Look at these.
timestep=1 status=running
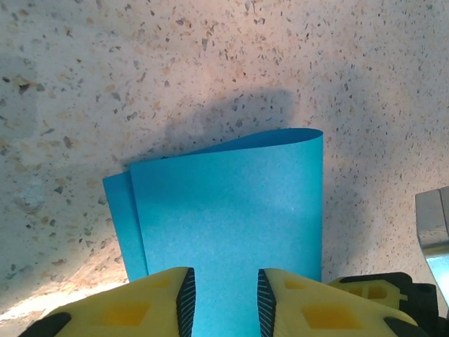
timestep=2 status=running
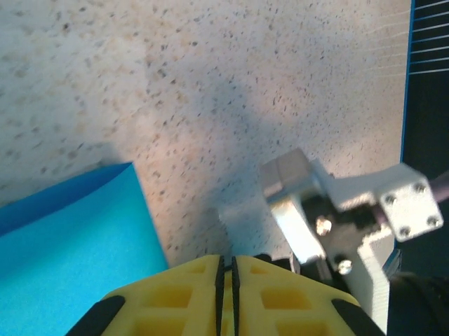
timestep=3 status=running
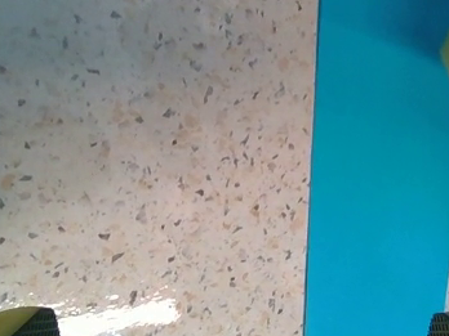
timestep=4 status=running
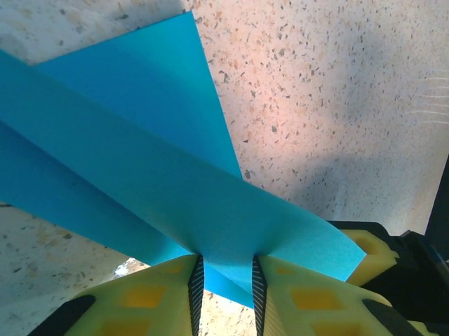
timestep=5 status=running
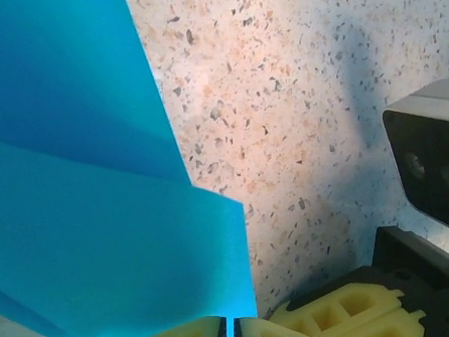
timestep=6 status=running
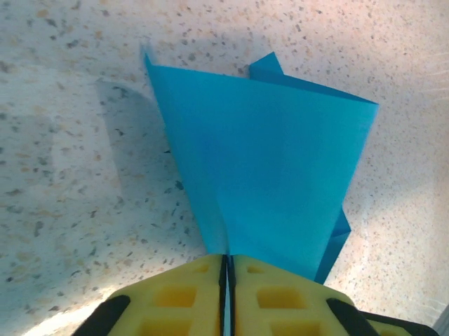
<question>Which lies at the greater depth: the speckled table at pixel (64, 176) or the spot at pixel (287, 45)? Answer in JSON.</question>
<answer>{"value": "spot at pixel (287, 45)"}</answer>
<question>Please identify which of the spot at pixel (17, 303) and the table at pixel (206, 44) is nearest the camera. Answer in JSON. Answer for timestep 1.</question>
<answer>{"value": "spot at pixel (17, 303)"}</answer>
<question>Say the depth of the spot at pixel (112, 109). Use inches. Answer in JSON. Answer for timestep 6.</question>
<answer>{"value_in": 4.1}</answer>
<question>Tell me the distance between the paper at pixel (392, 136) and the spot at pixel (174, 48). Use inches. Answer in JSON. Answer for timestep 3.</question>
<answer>{"value_in": 4.1}</answer>
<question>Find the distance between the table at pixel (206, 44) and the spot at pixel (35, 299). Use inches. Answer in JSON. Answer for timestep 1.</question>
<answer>{"value_in": 4.2}</answer>
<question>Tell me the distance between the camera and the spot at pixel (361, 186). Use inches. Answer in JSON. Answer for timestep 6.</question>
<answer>{"value_in": 9.1}</answer>
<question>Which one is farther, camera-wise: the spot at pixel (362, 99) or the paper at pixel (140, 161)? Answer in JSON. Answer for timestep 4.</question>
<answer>{"value": "spot at pixel (362, 99)"}</answer>
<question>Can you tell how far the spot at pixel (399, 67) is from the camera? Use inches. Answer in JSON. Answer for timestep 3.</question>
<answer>{"value_in": 7.5}</answer>
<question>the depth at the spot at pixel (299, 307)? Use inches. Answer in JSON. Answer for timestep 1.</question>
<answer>{"value_in": 2.6}</answer>
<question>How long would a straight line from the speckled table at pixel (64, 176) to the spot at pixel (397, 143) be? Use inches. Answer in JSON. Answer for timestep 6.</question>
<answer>{"value_in": 11.6}</answer>
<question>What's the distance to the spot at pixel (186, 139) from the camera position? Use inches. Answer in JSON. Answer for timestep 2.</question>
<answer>{"value_in": 6.1}</answer>
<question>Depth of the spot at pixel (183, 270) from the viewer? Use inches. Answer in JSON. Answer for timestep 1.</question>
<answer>{"value_in": 3.4}</answer>
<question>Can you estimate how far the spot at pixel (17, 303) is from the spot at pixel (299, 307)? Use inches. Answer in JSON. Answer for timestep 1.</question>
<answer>{"value_in": 3.3}</answer>
